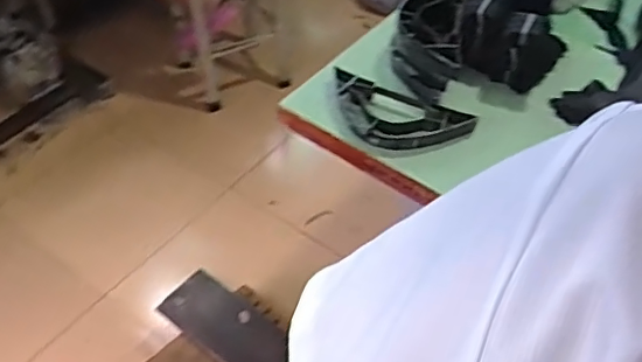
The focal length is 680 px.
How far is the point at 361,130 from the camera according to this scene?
1147 millimetres

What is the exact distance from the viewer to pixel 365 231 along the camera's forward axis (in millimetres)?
1919

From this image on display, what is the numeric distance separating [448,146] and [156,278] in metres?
1.09

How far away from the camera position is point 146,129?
2252mm

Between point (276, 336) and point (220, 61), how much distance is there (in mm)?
1157

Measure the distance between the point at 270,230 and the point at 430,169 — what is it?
3.001 ft

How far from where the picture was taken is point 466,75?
47.01 inches

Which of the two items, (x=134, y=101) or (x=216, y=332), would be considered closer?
(x=216, y=332)

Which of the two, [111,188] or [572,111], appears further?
[111,188]

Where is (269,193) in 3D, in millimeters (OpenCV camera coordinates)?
(-159, 37, 2080)

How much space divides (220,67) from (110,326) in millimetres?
970

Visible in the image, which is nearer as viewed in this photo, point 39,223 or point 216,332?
point 216,332

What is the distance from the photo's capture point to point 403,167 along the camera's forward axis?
1132mm

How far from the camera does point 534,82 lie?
1.25 meters

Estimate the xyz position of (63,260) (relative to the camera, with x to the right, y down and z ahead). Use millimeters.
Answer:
(-817, 254, 2163)

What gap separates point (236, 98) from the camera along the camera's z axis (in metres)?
2.31

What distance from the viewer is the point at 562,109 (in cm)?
121.0

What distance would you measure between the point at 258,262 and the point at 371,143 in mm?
916

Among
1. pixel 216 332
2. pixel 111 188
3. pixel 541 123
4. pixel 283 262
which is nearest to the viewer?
pixel 541 123

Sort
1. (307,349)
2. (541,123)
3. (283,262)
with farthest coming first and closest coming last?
(283,262) > (541,123) > (307,349)

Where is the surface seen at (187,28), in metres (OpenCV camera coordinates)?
(-0.440, -0.501, 2.242)

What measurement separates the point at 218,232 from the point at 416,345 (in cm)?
173.7

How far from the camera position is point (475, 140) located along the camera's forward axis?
3.782 ft
